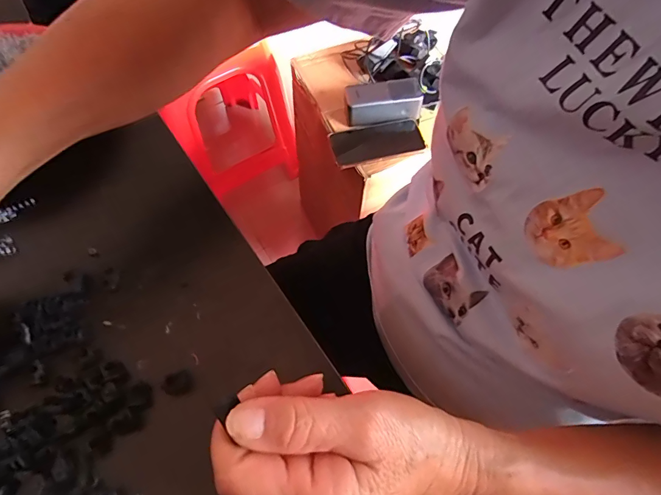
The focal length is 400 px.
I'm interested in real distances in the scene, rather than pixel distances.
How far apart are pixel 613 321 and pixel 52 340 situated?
0.33 m

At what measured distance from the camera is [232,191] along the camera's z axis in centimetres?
111.8

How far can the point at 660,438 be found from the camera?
9.74 inches

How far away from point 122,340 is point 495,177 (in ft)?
0.85

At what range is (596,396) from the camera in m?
0.24

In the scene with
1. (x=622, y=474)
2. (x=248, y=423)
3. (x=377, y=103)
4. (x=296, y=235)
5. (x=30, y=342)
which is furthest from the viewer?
(x=296, y=235)

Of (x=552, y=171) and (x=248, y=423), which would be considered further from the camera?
(x=552, y=171)

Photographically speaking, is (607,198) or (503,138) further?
(503,138)

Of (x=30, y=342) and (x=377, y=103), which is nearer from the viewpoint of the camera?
(x=30, y=342)

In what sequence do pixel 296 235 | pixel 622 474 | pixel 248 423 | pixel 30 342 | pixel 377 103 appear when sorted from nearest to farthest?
pixel 248 423 < pixel 622 474 < pixel 30 342 < pixel 377 103 < pixel 296 235

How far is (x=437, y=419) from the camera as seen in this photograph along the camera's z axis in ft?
0.64

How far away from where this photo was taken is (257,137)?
1333 millimetres

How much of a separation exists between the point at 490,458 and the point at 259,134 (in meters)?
1.27

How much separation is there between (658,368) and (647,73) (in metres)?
0.14

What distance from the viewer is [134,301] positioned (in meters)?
0.28

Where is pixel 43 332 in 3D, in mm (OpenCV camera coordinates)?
(-185, 55, 261)

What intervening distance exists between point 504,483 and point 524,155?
0.565 feet

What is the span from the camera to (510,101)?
0.752ft

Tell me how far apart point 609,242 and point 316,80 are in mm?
656

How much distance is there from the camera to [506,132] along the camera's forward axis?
9.26 inches

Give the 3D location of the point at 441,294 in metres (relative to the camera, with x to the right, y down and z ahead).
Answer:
(0.088, 0.037, 0.321)

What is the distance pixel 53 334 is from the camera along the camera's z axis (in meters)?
0.26

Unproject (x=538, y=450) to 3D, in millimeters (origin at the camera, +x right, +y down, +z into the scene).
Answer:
(110, 108, 215)
